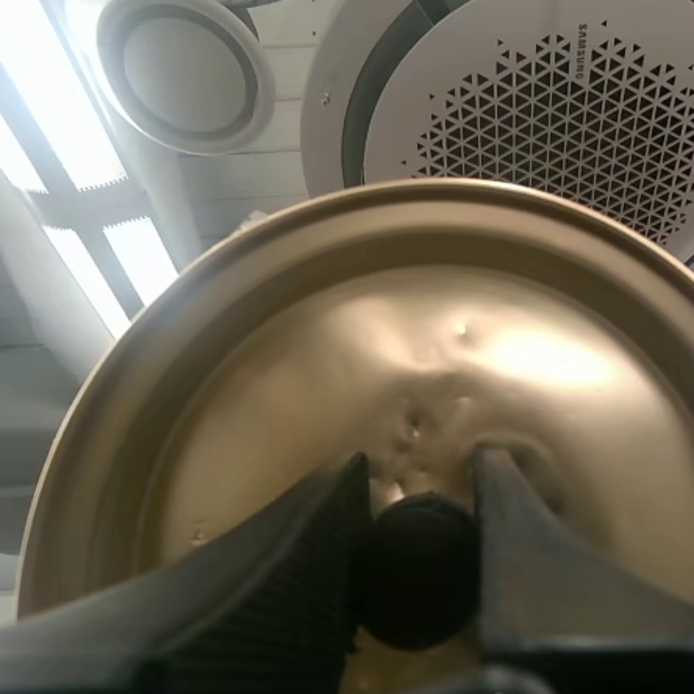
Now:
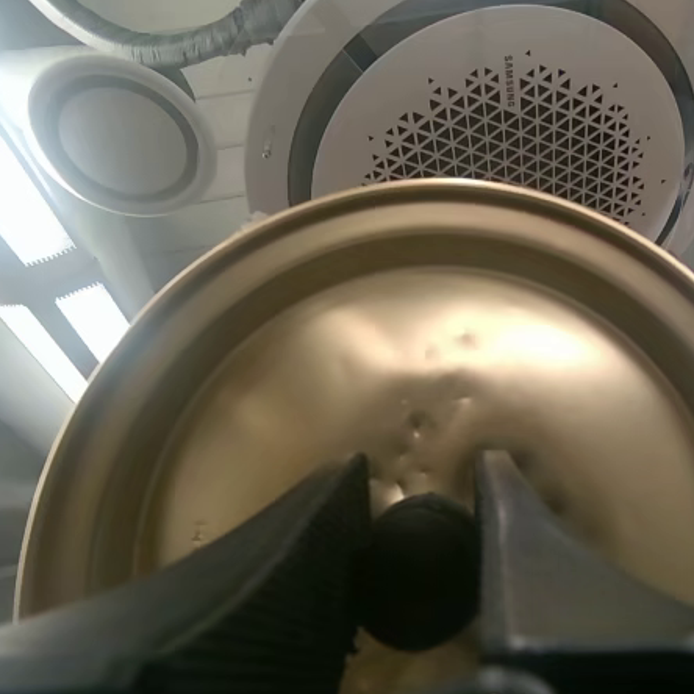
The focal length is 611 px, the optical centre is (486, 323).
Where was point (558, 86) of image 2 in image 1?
[631, 62]
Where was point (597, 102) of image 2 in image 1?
[670, 83]
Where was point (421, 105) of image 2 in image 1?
[487, 67]
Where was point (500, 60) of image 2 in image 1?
[575, 28]
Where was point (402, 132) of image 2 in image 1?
[464, 93]
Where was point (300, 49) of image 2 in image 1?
out of view
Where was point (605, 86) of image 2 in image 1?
[680, 67]
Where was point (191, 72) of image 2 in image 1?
[258, 14]
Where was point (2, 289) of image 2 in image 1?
[54, 212]
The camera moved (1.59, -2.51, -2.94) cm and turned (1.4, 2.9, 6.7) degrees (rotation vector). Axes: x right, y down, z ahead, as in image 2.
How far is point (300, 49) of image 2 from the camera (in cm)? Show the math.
Match in image 1: out of view, so can't triangulate
Depth by eye ≈ 109.1 cm
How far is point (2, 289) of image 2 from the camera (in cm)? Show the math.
Match in image 1: (54, 212)
Lens distortion: too large to triangulate
Depth by eye ≈ 130.1 cm
